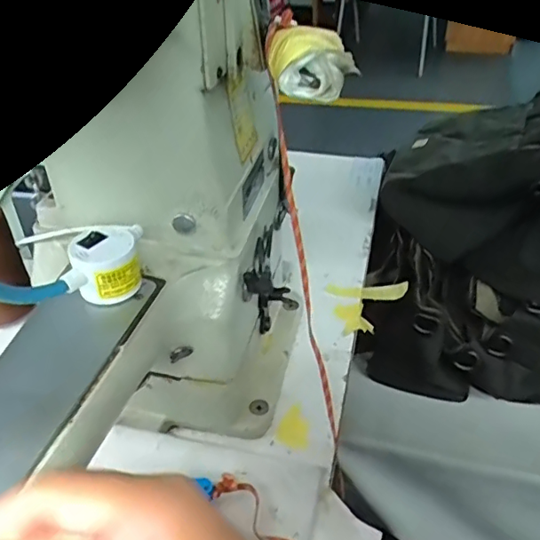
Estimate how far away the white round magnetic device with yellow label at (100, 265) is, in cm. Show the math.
Edge pixels: (60, 278), (141, 278)
Physical size ≈ 4.6 cm
Apparent size = 141 - 60 = 81 px
Focal length ≈ 540 px
Depth = focal length × physical size / apparent size = 540 × 4.6 / 81 = 30.7 cm
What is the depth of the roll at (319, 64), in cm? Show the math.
Edge pixels: (269, 71), (360, 71)
Physical size ≈ 4.5 cm
Apparent size = 360 - 269 = 91 px
Depth = focal length × physical size / apparent size = 540 × 4.5 / 91 = 26.7 cm
